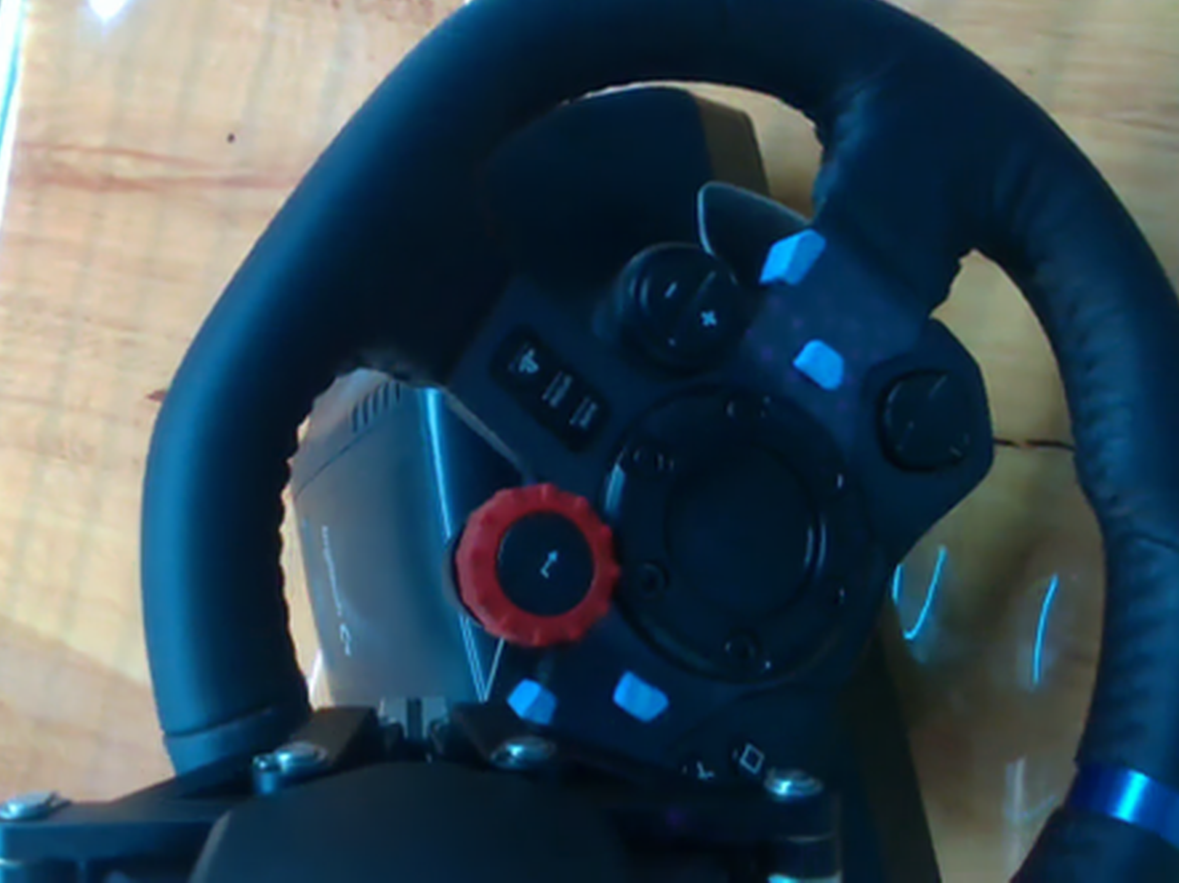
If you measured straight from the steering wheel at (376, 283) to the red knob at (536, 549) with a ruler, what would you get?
6.7 centimetres
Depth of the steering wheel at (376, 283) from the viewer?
25.0 centimetres
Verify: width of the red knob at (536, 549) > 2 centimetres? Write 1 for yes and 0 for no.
1
